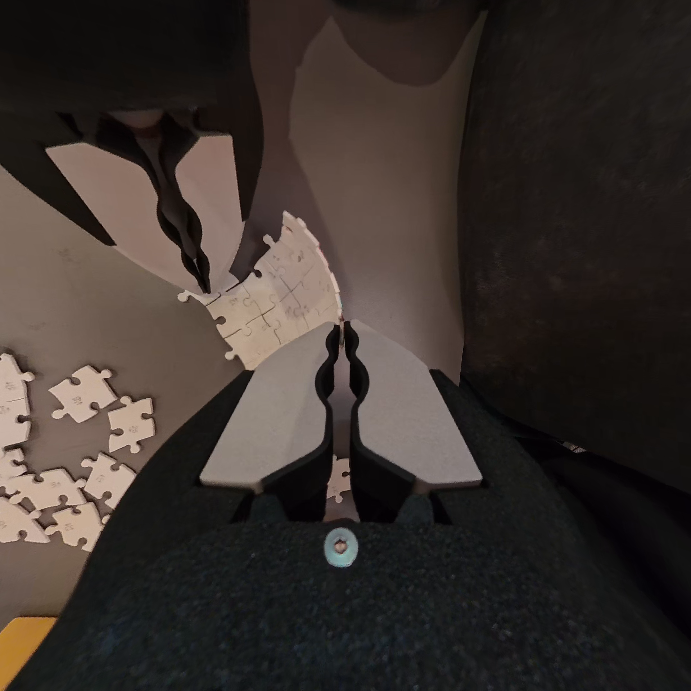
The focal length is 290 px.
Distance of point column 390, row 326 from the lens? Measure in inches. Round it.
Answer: Estimated at 9 in.
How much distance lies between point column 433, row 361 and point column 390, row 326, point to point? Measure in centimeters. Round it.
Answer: ~5 cm
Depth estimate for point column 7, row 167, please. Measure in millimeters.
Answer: I'd estimate 97 mm.
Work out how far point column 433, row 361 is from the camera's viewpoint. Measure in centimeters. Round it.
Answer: 24 cm.
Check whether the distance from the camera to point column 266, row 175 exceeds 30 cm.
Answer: no
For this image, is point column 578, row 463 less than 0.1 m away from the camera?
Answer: no
